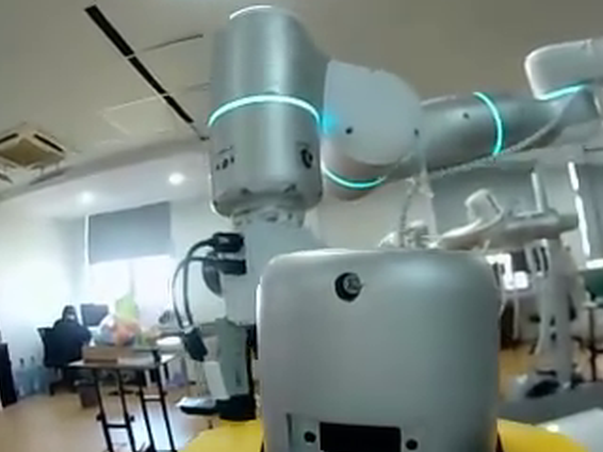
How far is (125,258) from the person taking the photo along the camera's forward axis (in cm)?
483.6

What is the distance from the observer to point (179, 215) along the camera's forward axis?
194.19 inches

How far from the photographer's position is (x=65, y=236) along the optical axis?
499.3 cm

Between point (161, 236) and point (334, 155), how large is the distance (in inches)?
191.93

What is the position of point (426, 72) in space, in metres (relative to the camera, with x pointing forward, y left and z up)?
(2.988, -0.971, 1.279)

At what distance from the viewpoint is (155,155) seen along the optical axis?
3.98 meters

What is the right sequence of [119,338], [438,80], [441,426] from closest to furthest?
[441,426], [119,338], [438,80]

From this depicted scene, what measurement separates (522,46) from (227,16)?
2.15 m

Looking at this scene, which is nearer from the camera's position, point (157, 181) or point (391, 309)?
point (391, 309)

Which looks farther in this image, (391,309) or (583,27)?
(583,27)

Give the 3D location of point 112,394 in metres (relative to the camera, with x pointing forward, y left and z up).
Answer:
(3.950, 2.282, -1.838)

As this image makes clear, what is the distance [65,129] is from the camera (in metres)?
3.19

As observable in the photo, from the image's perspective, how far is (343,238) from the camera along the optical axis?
178.10 inches

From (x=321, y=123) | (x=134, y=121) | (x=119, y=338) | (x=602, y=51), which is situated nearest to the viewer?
(x=321, y=123)

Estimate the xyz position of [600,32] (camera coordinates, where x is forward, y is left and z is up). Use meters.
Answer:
(2.112, -2.117, 1.538)

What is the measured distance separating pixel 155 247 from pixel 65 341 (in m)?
1.74

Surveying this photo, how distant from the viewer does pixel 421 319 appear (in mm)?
68

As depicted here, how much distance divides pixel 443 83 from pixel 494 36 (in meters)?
0.76

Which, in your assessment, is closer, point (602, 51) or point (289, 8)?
point (602, 51)

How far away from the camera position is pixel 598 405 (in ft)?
1.26

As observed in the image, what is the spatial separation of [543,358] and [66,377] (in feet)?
16.92

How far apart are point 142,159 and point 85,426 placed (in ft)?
8.74

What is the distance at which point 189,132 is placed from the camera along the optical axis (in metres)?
3.81
